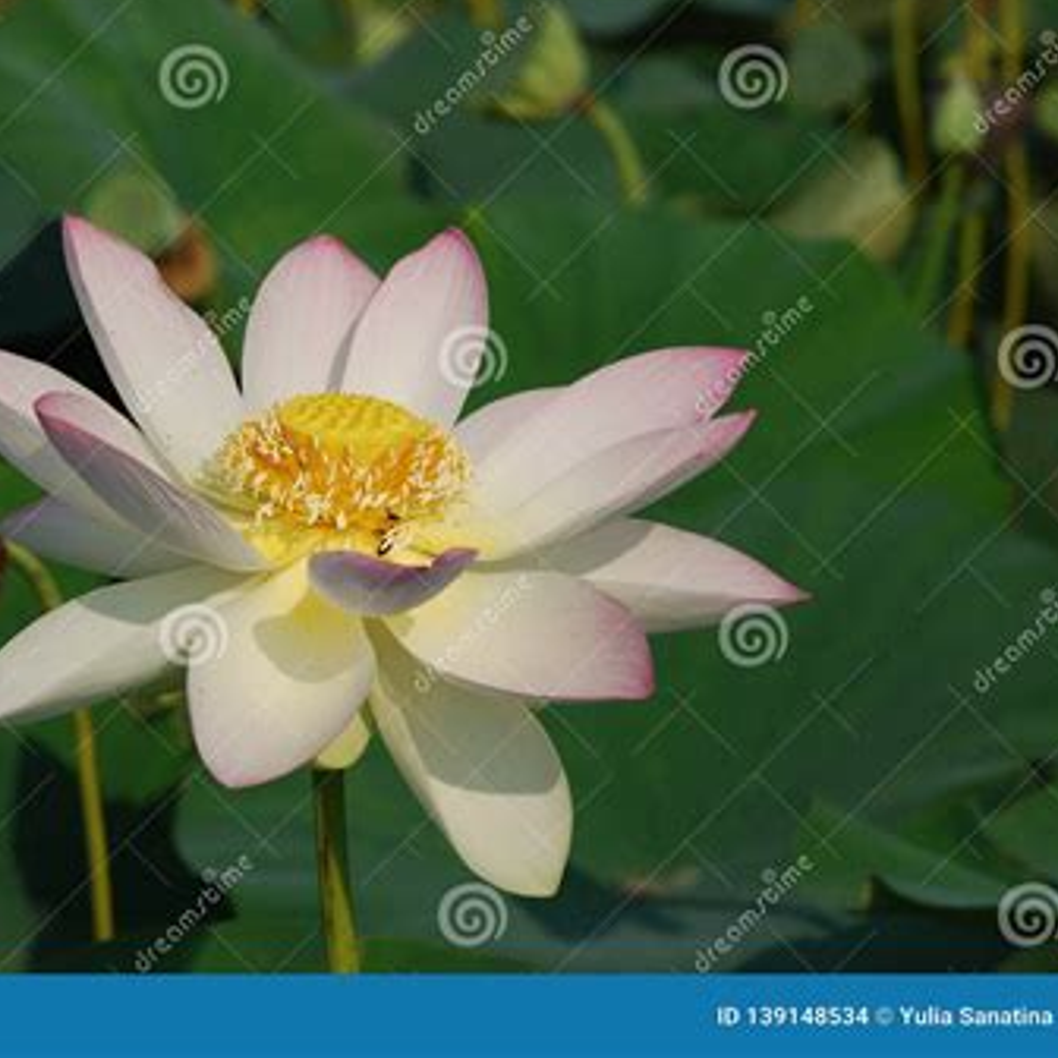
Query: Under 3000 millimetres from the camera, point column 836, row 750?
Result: yep
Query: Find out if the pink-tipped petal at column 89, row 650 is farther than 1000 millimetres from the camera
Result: nope
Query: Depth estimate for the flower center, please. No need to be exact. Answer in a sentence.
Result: The range from the camera to the flower center is 873 millimetres.
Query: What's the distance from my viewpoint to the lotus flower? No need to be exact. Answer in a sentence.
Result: Measured from the camera, the lotus flower is 882 millimetres away.
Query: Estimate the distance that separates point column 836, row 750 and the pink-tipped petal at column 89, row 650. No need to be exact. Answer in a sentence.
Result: The 3D distance between point column 836, row 750 and the pink-tipped petal at column 89, row 650 comes to 337 millimetres.
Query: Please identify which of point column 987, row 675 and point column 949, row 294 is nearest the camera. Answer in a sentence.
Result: From the camera's viewpoint, the closer of point column 987, row 675 and point column 949, row 294 is point column 987, row 675.
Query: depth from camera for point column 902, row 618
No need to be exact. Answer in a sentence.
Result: The image puts point column 902, row 618 at a depth of 1114 millimetres.
